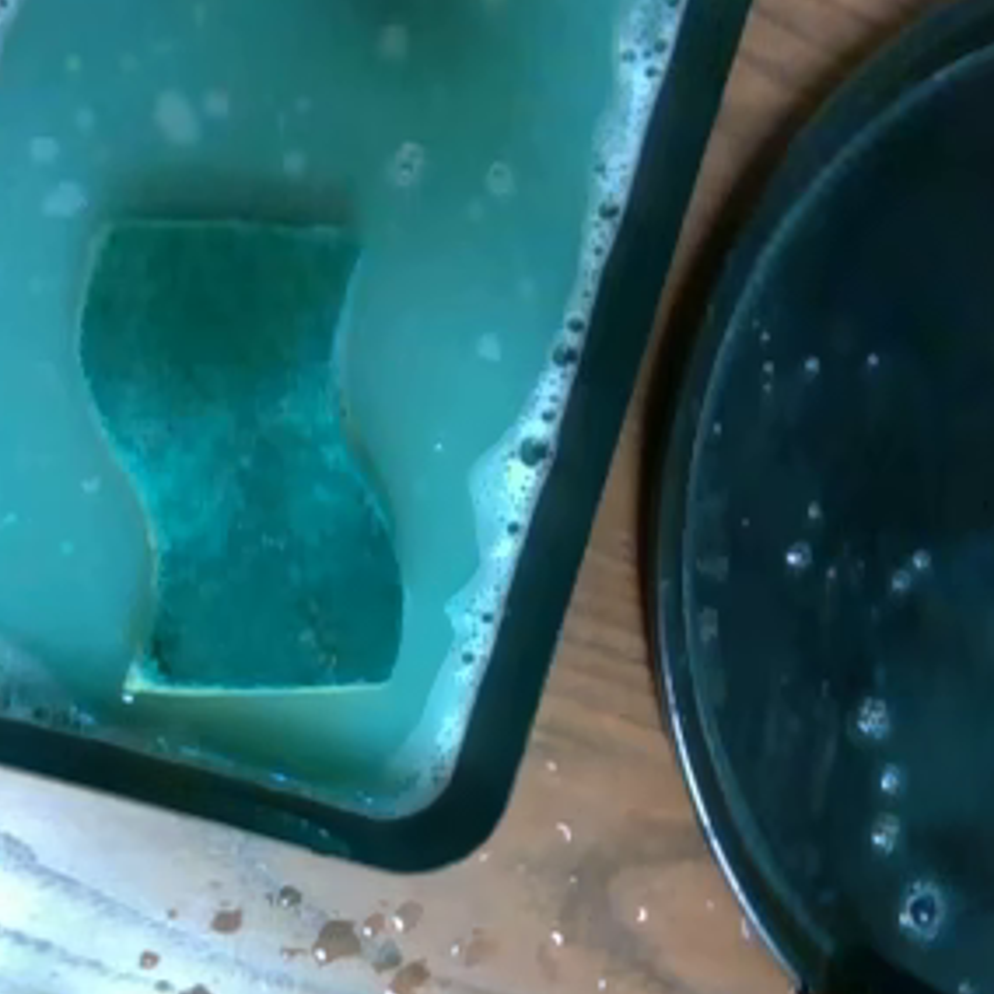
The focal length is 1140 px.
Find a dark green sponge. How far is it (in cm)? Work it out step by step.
Location: (218, 295)
Endpoints: (209, 221), (269, 687)
Apparent size = sqrt((269 - 209)^2 + (687 - 221)^2) = 470 px
Actual size ≈ 12.3 cm
Distance from the camera = focal length * actual size / apparent size = 1140 * 12.3 / 470 = 29.8 cm
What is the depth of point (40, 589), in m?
0.293
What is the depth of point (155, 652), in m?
0.298
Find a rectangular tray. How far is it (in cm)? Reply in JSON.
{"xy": [421, 841], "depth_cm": 31.5}
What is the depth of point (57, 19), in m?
0.287
